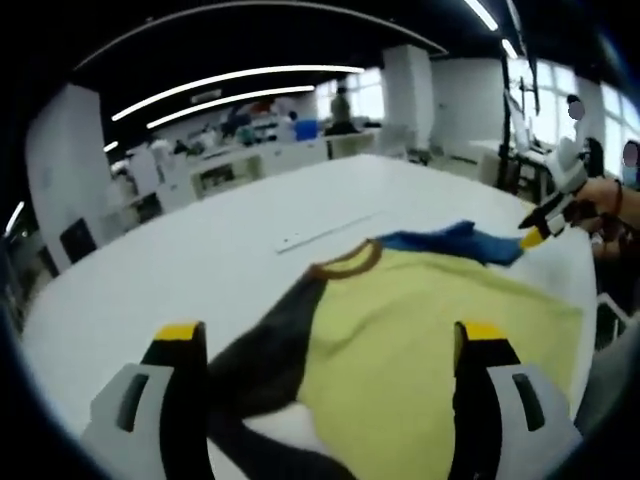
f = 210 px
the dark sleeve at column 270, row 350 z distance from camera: 0.202 m
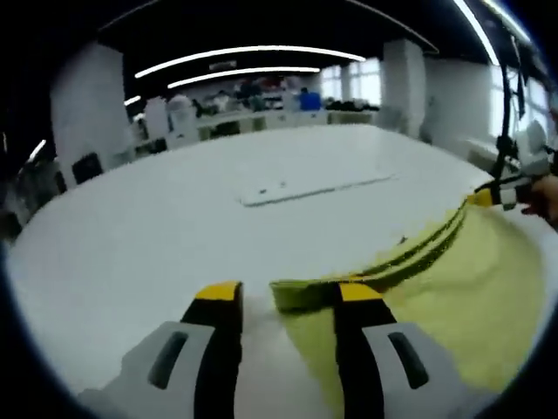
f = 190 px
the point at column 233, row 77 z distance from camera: 4.843 m
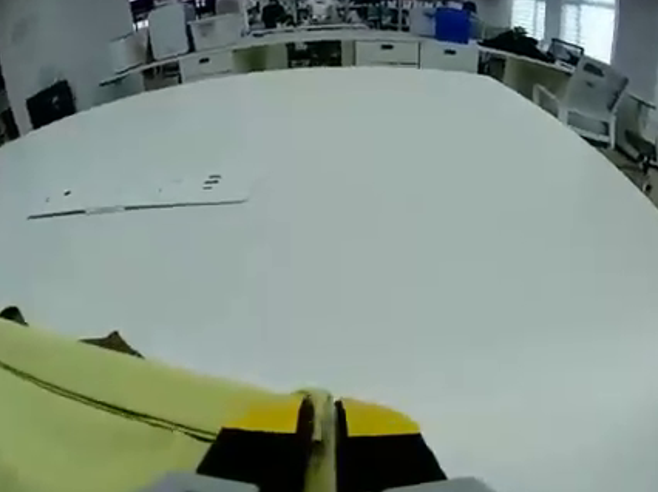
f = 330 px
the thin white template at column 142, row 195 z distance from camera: 0.269 m
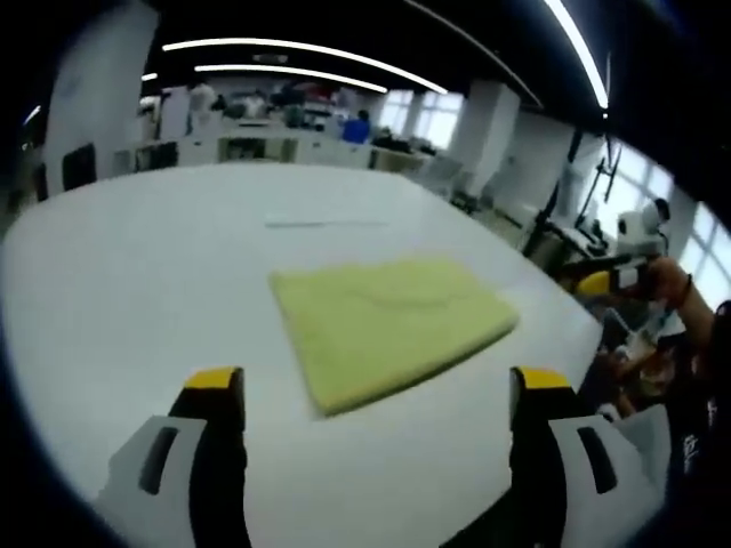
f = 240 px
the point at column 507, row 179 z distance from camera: 4.112 m
